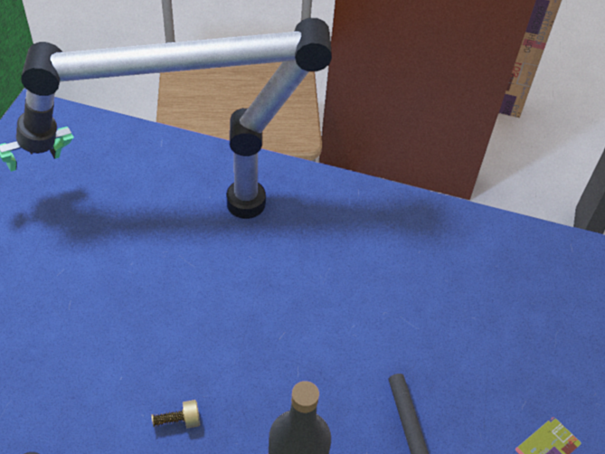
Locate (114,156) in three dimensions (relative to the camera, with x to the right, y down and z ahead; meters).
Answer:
(-0.347, -0.131, 1.512)

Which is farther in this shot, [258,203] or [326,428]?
[258,203]

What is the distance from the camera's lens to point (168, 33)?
228.5 cm

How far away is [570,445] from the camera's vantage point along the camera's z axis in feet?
3.94

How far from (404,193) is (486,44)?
89.6 centimetres

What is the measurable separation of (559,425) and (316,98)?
1.28 meters

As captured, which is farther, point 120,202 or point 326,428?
point 120,202

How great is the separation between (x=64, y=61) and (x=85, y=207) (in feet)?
1.12

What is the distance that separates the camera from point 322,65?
1.18 metres

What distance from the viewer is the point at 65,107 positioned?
5.202 ft

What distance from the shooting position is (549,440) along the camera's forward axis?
1204mm

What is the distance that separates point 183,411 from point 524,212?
1765mm

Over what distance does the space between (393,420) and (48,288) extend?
0.59 meters

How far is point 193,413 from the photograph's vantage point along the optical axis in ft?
3.81

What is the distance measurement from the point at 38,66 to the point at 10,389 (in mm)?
474

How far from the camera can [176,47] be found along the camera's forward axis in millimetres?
1161

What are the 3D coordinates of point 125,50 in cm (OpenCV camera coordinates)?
(-25.1, -25.0, 116.3)

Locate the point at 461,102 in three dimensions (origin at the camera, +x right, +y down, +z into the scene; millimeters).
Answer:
(460, -359, 2387)

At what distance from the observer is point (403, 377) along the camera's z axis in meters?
1.23

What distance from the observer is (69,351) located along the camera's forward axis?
4.113 feet
